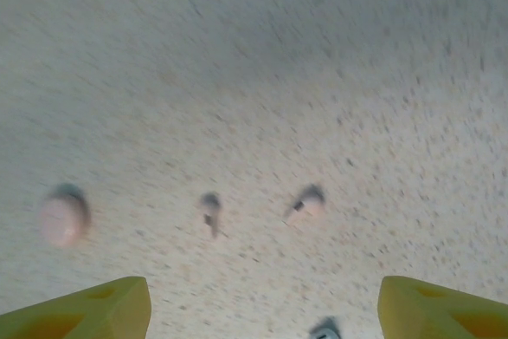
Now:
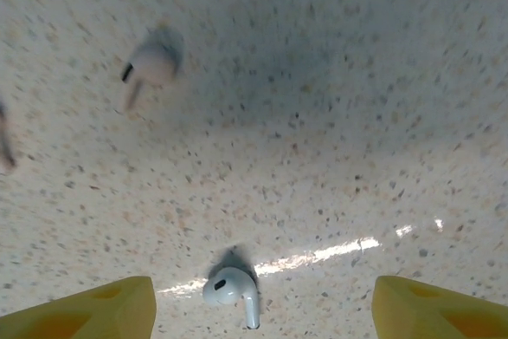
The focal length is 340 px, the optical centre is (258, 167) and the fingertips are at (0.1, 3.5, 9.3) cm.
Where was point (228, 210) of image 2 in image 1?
[334, 292]
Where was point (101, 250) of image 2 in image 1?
[249, 299]
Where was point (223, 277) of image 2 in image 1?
[324, 333]
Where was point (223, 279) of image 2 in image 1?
[324, 334]
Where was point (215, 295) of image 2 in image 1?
out of view
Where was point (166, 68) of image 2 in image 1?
[317, 206]
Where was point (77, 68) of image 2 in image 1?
[266, 194]
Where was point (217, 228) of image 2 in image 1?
[324, 302]
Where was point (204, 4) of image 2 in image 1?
[344, 179]
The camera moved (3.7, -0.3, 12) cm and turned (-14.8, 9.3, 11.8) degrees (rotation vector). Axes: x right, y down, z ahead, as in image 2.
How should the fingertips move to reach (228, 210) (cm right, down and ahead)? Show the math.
In image 1: (334, 292)
Lens distortion: small
With the camera's turn undone = (334, 292) rotated by (14.8, -9.3, -11.8) degrees = (289, 187)
Shift in x = 289 − 228 = 61 px
Pixels from centre = 289 − 258 = 31 px
Depth = (focal length × move right − pixels from centre × move ahead) / shift = (340 × 3.7 − 31 × 12) / 61 = (1258 − 372) / 61 = 886 / 61 = 14.5 cm
Right of the camera = (x − centre x) × depth / focal length = (228 − 258) × 14.5 / 340 = -1.3 cm
Down from the camera = (y − centre y) × depth / focal length = (210 − 167) × 14.5 / 340 = 1.8 cm
Offset = (right, down, depth) − fingertips = (-1.3, 1.8, 14.5) − (0.1, 3.5, 9.3) = (-1.4, -1.7, 5.2) cm
Is that point where the fingertips would close? no
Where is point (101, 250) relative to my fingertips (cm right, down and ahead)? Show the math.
In image 1: (249, 299)
Lens distortion: small
With the camera's turn undone = (249, 299) rotated by (14.8, -9.3, -11.8) degrees = (213, 211)
Shift in x = 213 − 101 = 112 px
Pixels from centre = 213 − 258 = -45 px
Depth = (focal length × move right − pixels from centre × move ahead) / shift = (340 × 3.7 − (-45) × 12) / 112 = (1258 − (-540)) / 112 = 1798 / 112 = 16.1 cm
Right of the camera = (x − centre x) × depth / focal length = (101 − 258) × 16.1 / 340 = -7.4 cm
Down from the camera = (y − centre y) × depth / focal length = (250 − 167) × 16.1 / 340 = 3.9 cm
Offset = (right, down, depth) − fingertips = (-7.4, 3.9, 16.1) − (0.1, 3.5, 9.3) = (-7.5, 0.4, 6.8) cm
Is that point where the fingertips would close? no
